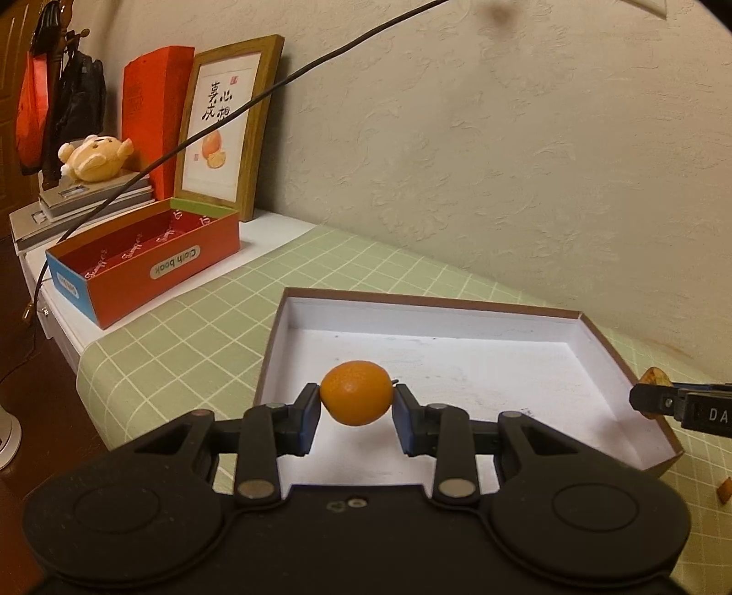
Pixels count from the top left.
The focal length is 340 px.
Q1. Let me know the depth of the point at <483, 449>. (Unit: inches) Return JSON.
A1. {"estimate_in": 3.7}

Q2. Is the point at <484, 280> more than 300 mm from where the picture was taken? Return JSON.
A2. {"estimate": true}

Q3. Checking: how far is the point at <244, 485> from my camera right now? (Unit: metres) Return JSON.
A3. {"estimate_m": 0.060}

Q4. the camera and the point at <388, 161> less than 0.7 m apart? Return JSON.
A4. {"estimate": true}

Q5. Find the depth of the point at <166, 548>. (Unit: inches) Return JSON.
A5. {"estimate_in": 1.5}

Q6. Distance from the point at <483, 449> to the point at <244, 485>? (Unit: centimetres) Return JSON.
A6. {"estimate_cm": 7.0}

